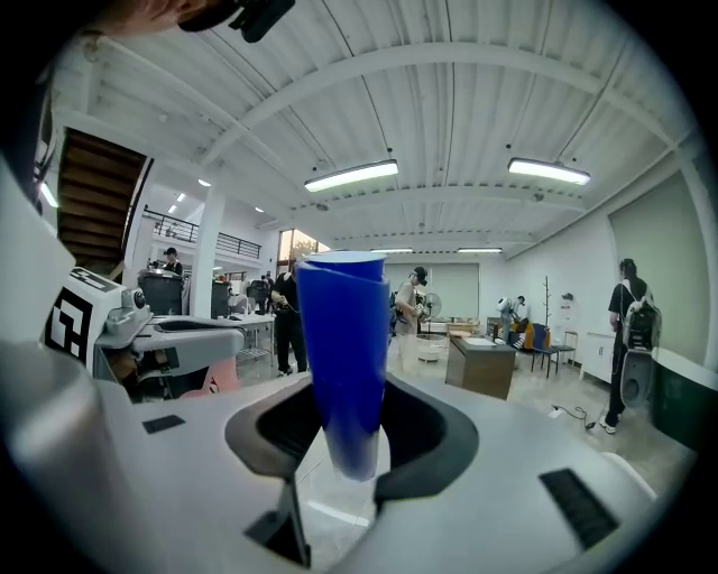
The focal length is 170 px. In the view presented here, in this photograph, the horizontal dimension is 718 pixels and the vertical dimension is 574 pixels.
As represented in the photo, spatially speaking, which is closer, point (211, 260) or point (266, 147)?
point (266, 147)

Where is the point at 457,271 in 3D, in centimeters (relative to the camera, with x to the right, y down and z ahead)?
(318.2, -59.1, 486.0)

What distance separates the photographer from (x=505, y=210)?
240.6 cm

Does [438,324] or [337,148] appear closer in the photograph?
[337,148]

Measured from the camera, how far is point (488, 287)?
4520mm

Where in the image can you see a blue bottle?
[343,348]

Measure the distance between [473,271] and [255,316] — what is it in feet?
19.029

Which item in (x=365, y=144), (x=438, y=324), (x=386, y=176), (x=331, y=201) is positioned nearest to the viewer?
(x=365, y=144)

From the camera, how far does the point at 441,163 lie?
1728mm

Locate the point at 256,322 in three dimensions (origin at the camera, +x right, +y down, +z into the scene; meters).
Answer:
(-1.420, 0.452, 2.199)

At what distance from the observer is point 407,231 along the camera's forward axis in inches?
160.73

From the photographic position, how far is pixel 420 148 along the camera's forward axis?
1.565 m

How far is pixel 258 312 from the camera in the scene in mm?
2744

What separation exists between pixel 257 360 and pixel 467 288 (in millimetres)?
5812

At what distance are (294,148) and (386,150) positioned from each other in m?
1.104

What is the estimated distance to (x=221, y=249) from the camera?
6.526m

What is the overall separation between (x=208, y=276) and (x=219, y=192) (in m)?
1.165

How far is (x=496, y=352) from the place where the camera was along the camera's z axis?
1163 mm
